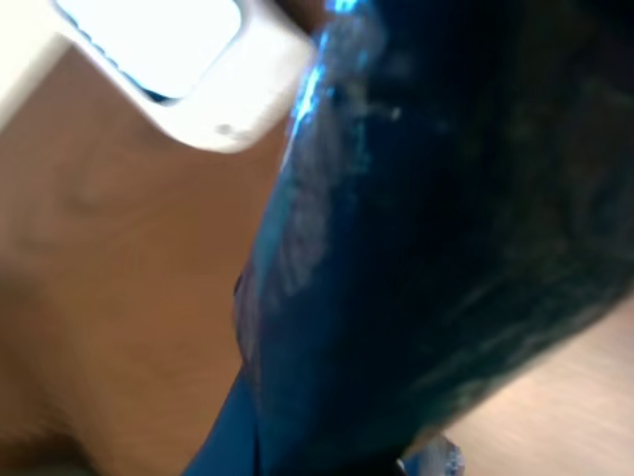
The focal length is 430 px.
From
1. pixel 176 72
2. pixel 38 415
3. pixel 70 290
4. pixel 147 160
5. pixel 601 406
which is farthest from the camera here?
pixel 38 415

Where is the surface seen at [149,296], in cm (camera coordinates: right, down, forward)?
(-14.0, 4.9, 34.6)

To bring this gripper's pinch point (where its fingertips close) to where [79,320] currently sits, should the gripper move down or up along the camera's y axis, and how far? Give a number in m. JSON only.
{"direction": "down", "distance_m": 0.043}

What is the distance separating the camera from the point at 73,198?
0.353 metres

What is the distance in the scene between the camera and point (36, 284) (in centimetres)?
39.7

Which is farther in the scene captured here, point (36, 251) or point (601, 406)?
point (36, 251)

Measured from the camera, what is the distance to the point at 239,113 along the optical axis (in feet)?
0.718

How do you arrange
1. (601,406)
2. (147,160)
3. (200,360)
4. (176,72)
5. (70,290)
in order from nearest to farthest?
(176,72)
(601,406)
(147,160)
(200,360)
(70,290)

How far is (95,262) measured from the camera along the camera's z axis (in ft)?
1.181

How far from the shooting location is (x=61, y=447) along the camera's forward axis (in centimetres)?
43.8

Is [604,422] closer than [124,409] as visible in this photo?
Yes

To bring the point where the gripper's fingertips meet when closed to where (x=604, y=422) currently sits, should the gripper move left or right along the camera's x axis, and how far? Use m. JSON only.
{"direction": "right", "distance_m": 0.165}

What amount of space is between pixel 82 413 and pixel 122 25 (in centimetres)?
37.9

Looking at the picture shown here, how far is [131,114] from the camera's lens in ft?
1.027

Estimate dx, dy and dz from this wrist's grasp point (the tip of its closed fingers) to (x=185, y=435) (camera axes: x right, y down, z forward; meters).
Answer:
(-0.107, 0.139, 0.271)

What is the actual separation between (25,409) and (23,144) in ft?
0.965

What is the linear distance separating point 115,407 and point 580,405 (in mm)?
373

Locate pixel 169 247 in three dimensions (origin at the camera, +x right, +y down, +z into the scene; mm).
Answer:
(-116, 8, 328)

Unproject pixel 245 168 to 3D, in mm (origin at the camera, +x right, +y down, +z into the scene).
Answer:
(-50, -47, 290)

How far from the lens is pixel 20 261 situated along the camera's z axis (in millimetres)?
397

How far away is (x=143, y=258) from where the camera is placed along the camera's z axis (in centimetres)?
34.0

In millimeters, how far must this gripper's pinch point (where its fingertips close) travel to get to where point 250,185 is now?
212

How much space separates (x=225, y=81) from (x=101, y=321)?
27.3cm

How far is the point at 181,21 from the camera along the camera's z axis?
19.7cm

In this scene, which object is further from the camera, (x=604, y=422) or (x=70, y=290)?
(x=70, y=290)

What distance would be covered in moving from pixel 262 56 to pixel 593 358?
9.19 inches

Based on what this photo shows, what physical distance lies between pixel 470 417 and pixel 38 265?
389 mm
